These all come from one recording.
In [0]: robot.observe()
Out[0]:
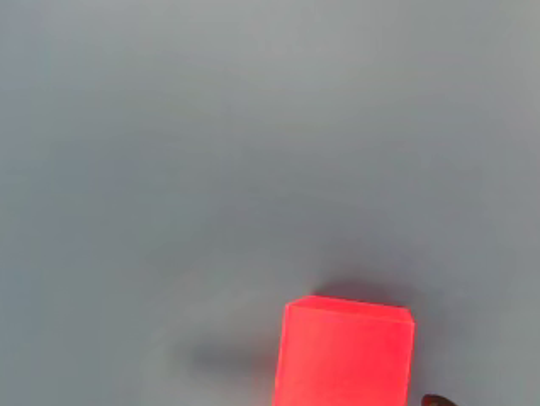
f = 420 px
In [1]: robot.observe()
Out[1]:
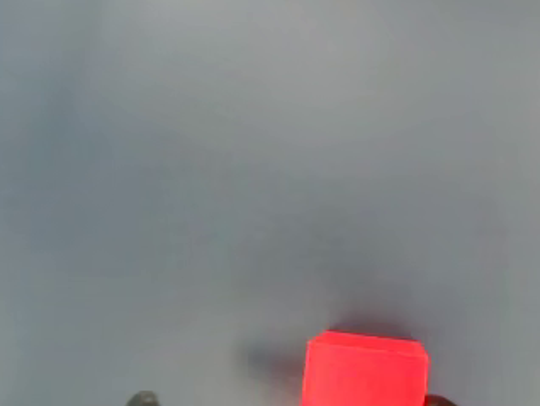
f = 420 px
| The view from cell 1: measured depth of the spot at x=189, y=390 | 15.3 cm |
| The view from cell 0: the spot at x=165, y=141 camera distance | 17.3 cm |
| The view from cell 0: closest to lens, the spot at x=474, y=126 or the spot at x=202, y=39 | The spot at x=474, y=126 |
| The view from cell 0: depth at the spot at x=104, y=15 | 18.3 cm |
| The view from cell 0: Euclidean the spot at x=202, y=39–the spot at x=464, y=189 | 11.7 cm |
